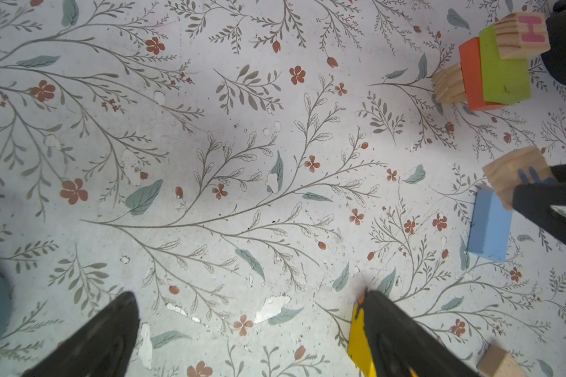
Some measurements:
Tell me how to nudge the arm so it's aiming right at the green brick at (503, 76). [centimetres] Use a full sentence. Depth aside, aligning with the green brick at (503, 76) needs a move of 21cm to the right and 6cm up.
How far is the green brick at (503, 76) in front of your fingers, counting only the direction they point? [centimetres] Use a full sentence. Ignoring sideways offset, the green brick at (503, 76) is ahead of the fingertips along the gripper's axis by 14cm.
